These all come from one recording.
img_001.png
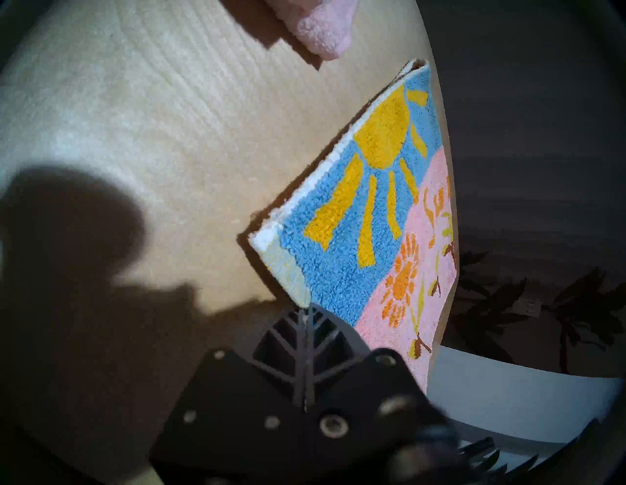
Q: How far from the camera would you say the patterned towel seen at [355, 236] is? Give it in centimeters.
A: 16.0
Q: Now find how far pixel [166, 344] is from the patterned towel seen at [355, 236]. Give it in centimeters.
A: 12.2
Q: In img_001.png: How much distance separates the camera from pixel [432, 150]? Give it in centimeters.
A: 27.0
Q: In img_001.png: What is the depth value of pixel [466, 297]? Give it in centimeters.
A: 103.8
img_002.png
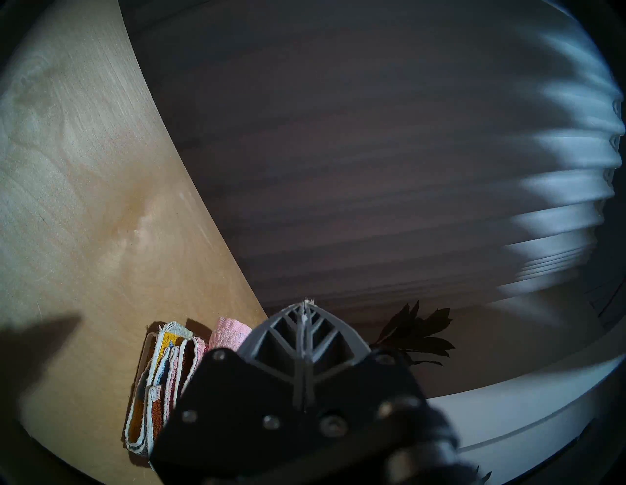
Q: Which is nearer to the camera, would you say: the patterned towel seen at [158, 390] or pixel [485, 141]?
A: patterned towel seen at [158, 390]
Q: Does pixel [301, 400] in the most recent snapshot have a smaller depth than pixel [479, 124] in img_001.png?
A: Yes
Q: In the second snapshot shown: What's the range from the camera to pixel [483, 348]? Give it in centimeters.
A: 138.1
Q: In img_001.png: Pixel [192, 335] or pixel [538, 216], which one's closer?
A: pixel [192, 335]
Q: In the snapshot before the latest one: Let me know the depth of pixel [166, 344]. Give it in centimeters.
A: 8.3
